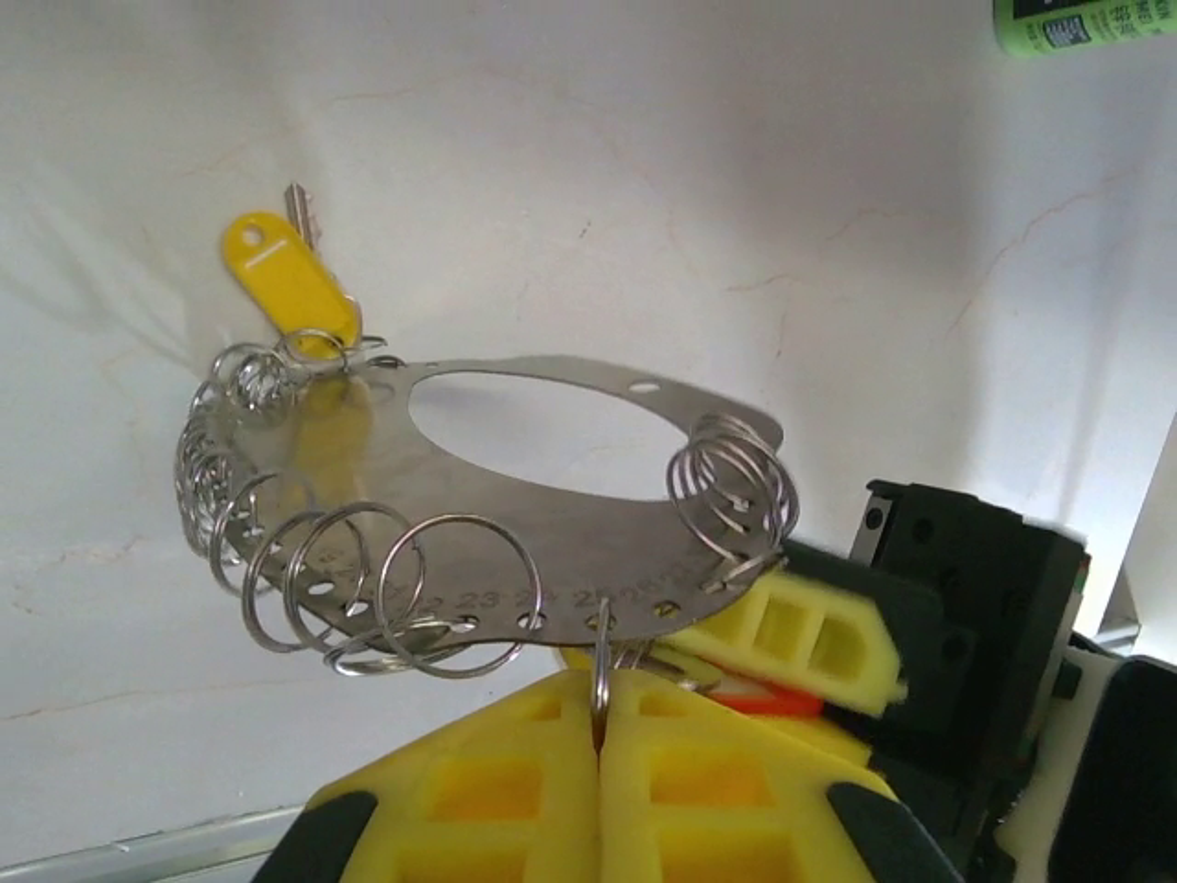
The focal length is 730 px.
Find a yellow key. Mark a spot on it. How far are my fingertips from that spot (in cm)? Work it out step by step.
Where the fingertips would meet: pixel (601, 709), depth ≈ 9.4 cm
Yellow key: pixel (267, 256), depth ≈ 21.4 cm
Forward = object depth - fingertip depth = 21.4 - 9.4 = 12.0 cm
Right of the fingertips ≈ -9.7 cm
Down from the fingertips ≈ -9.0 cm
Straight-line distance = sqrt(forward^2 + right^2 + down^2) = sqrt(12.0^2 + (-9.7)^2 + (-9.0)^2) = 17.9 cm
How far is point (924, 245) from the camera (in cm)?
36.3
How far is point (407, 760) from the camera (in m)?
0.070
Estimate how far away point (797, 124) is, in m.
0.303
